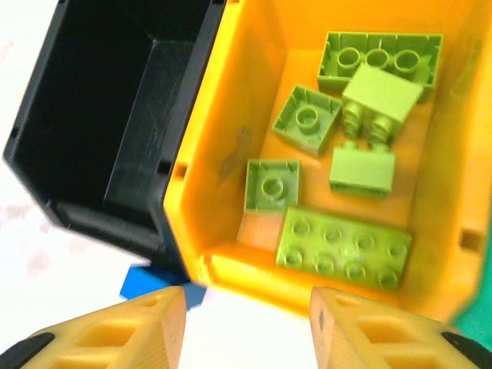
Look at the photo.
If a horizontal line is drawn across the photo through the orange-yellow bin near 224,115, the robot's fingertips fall below it.
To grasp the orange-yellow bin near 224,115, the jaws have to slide left.
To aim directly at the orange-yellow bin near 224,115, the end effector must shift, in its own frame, up.
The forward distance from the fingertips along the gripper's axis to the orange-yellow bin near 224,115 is 8.2 cm.
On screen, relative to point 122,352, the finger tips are higher.
